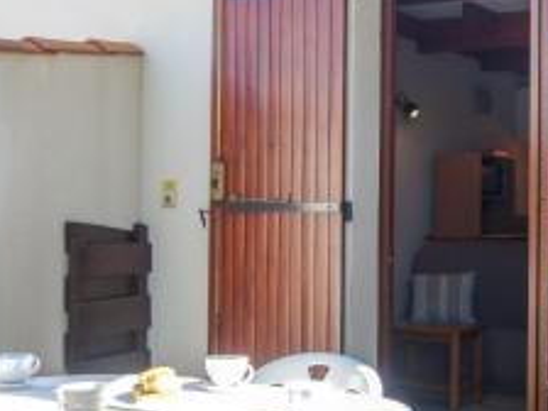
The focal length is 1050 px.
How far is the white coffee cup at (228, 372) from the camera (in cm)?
329.3
